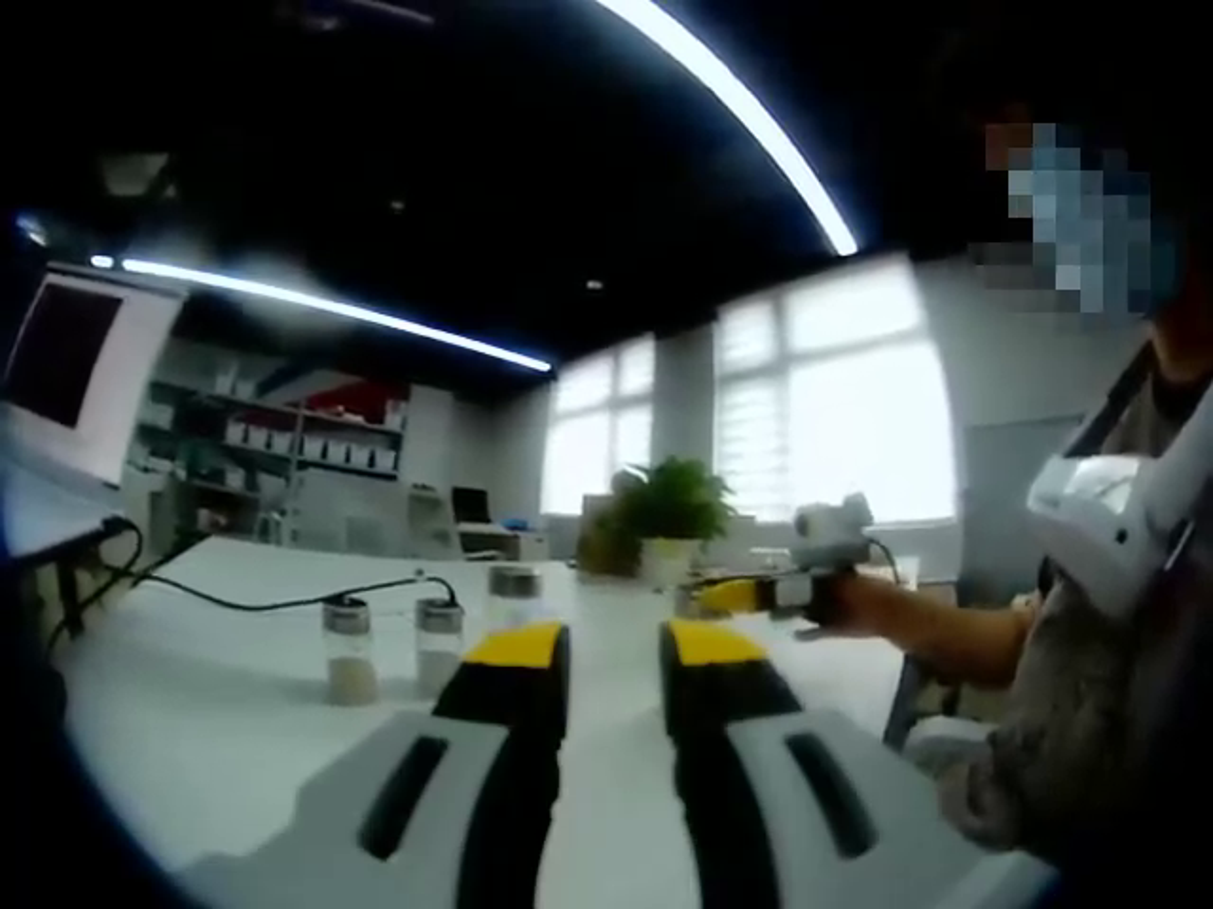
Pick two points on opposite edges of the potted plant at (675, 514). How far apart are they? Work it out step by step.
True span ≈ 32.8 cm
Endpoints: (627, 539), (727, 489)
Span in the image = √((727 − 627)² + (539 − 489)²) = 112 px
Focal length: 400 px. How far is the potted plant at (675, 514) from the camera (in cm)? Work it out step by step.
Depth = focal length × true span / span in the image = 400 × 32.8 / 112 = 117.1 cm
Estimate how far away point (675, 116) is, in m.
1.539
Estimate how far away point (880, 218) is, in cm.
192.8
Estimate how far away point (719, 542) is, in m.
1.273
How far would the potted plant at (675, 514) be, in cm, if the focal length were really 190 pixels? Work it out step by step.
Depth = focal length × true span / span in the image = 190 × 32.8 / 112 = 55.6 cm
